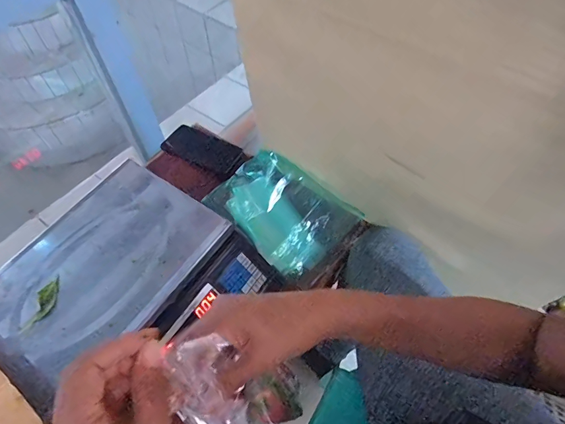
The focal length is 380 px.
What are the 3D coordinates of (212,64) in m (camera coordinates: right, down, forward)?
(-0.370, -0.784, 2.000)

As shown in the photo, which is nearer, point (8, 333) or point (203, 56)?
point (8, 333)

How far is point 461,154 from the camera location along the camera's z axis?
1.474 feet

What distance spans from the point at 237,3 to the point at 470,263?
501 millimetres

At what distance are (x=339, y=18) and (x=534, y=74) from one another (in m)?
0.200

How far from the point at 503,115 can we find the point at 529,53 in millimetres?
83

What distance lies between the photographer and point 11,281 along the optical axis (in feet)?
1.715

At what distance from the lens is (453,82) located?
0.382 m

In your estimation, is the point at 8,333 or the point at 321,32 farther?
the point at 8,333

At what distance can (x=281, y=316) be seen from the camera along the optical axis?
30.8cm

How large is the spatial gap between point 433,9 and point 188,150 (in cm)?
59.2

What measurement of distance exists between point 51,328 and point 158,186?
24.2cm

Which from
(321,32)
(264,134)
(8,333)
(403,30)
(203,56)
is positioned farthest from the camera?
(203,56)

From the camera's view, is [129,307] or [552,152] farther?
[129,307]

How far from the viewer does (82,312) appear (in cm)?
50.0

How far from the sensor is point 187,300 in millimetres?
525

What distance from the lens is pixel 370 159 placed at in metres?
0.546

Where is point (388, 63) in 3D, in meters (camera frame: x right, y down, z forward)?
(0.116, -0.162, 0.412)

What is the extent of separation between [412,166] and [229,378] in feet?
1.168

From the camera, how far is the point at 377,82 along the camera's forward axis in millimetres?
440

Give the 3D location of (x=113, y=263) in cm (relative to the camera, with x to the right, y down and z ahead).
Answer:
(-23.9, 7.3, 53.4)

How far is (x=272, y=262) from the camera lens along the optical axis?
2.078 ft

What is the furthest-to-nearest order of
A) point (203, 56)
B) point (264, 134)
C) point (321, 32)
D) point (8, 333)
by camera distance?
point (203, 56) → point (264, 134) → point (8, 333) → point (321, 32)
